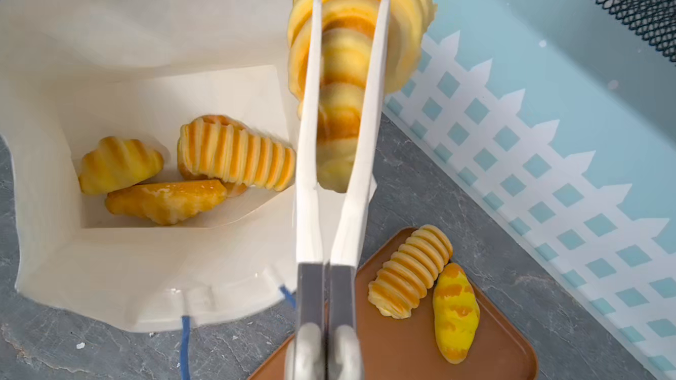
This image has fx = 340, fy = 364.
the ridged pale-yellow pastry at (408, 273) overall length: 0.144 m
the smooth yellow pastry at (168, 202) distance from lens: 0.396 m
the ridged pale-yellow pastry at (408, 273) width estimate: 0.065 m
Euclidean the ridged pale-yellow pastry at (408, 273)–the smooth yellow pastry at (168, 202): 0.310 m
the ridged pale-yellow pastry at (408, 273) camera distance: 0.453 m
